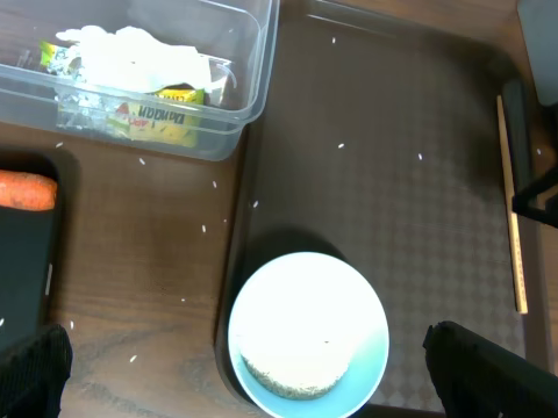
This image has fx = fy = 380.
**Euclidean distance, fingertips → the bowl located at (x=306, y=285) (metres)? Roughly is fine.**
0.21

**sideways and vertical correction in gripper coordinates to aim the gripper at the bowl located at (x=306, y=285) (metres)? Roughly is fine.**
0.05 to the right / 0.12 down

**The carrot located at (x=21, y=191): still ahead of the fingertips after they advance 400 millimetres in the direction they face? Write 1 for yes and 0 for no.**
0

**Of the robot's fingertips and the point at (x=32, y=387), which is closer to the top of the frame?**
the robot's fingertips

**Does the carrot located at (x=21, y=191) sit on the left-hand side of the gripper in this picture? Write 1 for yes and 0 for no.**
1

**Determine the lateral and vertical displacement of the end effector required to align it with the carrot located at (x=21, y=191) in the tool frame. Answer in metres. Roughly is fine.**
0.17 to the left / 0.04 down

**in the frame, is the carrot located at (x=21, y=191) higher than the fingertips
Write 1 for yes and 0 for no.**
1

